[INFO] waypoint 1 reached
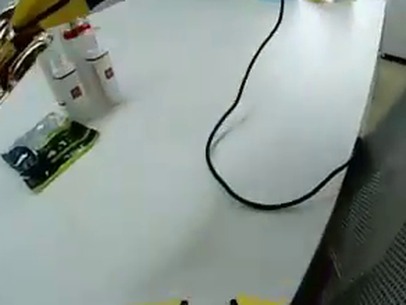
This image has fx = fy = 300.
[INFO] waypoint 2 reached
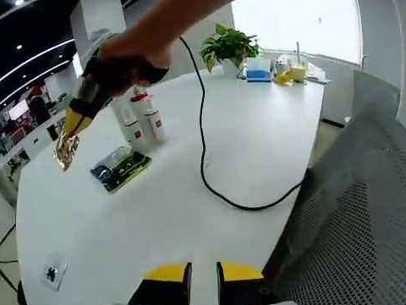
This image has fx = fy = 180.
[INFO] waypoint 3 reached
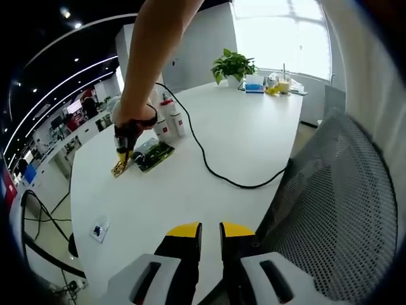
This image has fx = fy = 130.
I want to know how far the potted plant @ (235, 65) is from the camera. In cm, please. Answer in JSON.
{"answer_cm": 87.6}
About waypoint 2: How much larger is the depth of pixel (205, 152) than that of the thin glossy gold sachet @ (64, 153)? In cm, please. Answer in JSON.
{"answer_cm": 14.0}
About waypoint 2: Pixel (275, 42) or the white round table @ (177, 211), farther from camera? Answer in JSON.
{"answer": "pixel (275, 42)"}
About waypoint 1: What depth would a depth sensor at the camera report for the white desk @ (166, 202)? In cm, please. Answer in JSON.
{"answer_cm": 26.1}
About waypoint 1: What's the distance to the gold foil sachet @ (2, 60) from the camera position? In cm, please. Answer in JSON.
{"answer_cm": 13.5}
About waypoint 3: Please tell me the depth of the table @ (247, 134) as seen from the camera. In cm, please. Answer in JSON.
{"answer_cm": 39.3}
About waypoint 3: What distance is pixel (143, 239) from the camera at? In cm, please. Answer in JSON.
{"answer_cm": 18.0}
